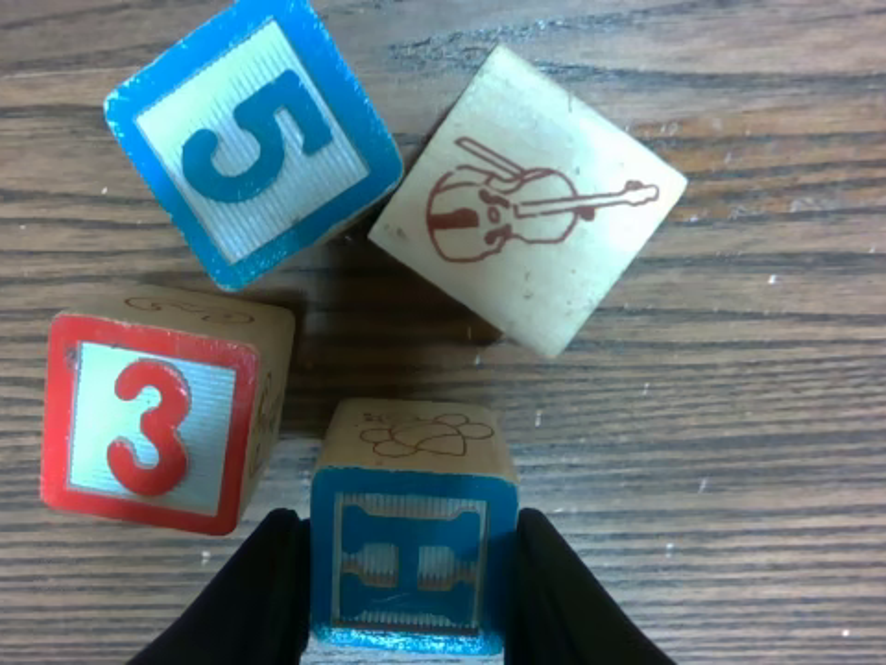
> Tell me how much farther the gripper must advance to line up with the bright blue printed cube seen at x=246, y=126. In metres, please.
0.009 m ahead.
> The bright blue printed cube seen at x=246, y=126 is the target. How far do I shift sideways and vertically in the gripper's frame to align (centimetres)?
The gripper should go 1.7 cm to the left and 6.2 cm up.
